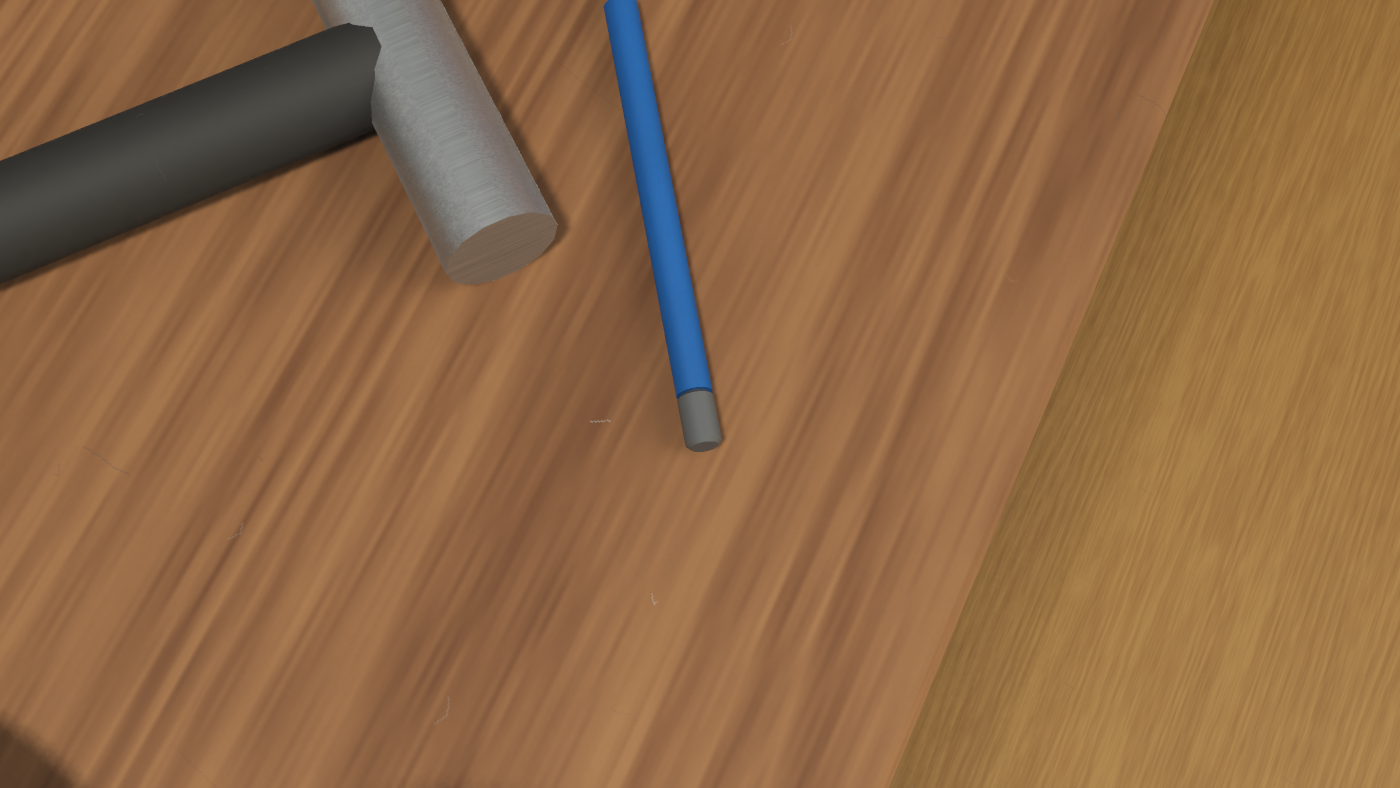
camera distance: pixel (x=1075, y=604) less than pixel (x=133, y=146)? True or false? False.
Distance of pixel (x=160, y=501) from the lens? 41.4cm or so.
Could you estimate how far pixel (x=412, y=22) is from the camera? Roughly 43.0cm from the viewpoint.
